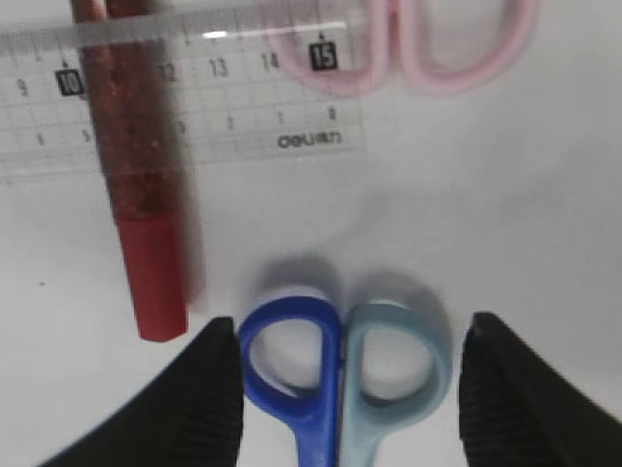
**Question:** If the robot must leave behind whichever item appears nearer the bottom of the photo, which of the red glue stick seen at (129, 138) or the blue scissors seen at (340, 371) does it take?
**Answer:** the red glue stick

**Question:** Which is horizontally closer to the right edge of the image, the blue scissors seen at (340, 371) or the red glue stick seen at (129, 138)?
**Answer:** the blue scissors

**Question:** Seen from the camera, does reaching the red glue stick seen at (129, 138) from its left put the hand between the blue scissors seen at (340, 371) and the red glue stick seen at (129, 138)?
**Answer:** no

